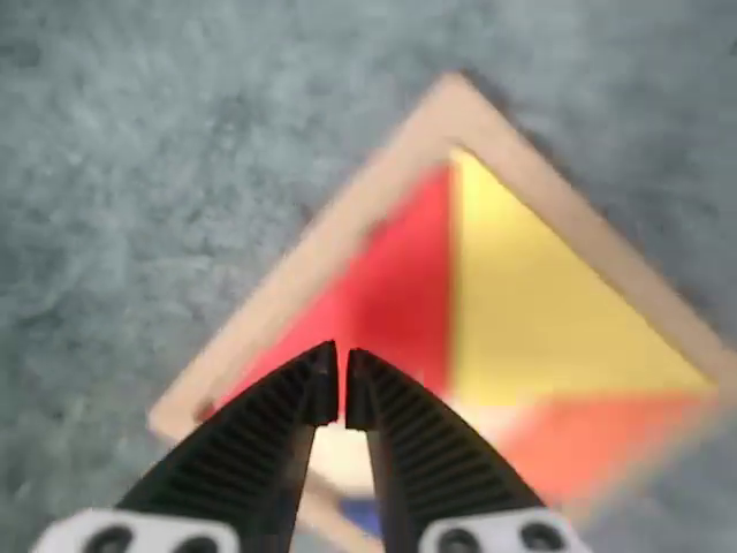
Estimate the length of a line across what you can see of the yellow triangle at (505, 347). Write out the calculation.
Actual size ≈ 5.0 cm
Opposite edges: (458, 397), (586, 263)
Apparent size = √((586 - 458)² + (397 - 263)²) = 185 px
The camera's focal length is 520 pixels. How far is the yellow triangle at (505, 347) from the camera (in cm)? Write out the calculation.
Distance = focal length · actual size / apparent size = 520 · 5.0 / 185 = 14.1 cm
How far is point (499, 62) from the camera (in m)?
0.121
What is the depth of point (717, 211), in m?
0.133
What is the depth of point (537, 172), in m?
0.123
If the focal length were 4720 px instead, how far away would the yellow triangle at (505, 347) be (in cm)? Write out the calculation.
Distance = focal length · actual size / apparent size = 4720 · 5.0 / 185 = 127.6 cm
